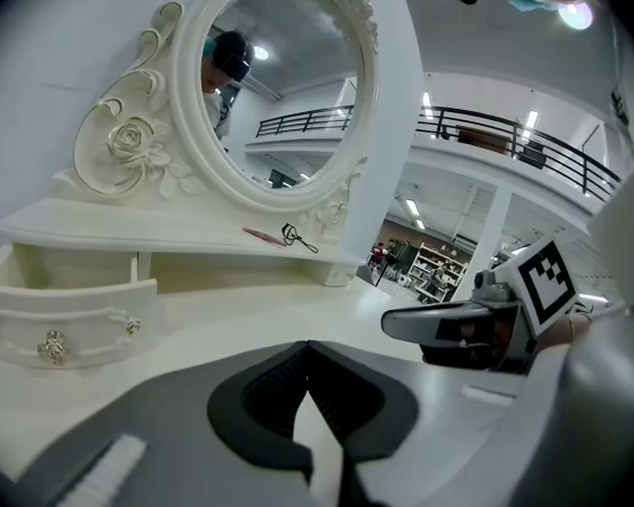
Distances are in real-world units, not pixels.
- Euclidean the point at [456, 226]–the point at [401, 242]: 1.65 m
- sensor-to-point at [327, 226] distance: 0.54 m
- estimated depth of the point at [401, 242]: 5.00 m
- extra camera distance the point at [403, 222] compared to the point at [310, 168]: 0.72 m
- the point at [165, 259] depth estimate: 0.22 m
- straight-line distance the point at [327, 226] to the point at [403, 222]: 5.17 m
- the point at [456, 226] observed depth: 4.11 m
